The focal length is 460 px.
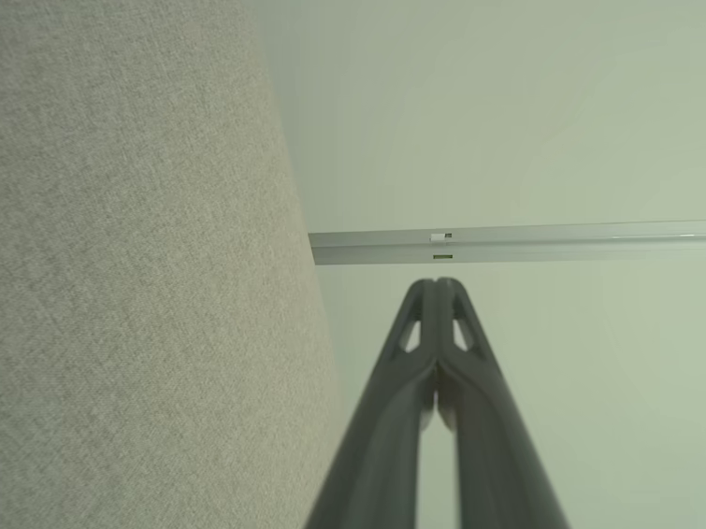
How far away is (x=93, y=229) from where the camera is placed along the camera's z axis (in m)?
0.200

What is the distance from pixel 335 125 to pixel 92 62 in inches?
21.10

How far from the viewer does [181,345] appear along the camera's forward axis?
252mm

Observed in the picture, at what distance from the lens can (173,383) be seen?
0.801 ft

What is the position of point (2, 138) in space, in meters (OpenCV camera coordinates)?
(-0.114, -0.041, 0.164)

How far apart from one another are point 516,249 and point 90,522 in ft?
2.310

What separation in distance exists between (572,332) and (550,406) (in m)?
0.214

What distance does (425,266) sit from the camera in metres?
0.821

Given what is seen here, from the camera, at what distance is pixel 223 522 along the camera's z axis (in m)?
0.282

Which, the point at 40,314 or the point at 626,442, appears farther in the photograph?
the point at 626,442

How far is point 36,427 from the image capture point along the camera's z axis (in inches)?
6.84

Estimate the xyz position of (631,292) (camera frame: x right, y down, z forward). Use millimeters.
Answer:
(507, 49, 765)

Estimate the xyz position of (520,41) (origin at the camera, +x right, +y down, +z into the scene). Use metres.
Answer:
(0.229, -0.307, 0.596)

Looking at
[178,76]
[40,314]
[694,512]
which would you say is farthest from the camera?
[694,512]

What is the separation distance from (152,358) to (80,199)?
3.14 inches

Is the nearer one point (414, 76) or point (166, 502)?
point (166, 502)

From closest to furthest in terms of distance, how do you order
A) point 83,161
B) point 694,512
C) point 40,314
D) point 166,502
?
1. point 40,314
2. point 83,161
3. point 166,502
4. point 694,512

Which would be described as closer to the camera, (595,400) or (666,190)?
(666,190)

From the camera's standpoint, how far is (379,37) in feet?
2.081

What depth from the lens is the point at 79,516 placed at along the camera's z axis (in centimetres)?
18.9

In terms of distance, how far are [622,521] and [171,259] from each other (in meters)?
1.373

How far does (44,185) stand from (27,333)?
0.053 meters

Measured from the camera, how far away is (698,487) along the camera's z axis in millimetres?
1009
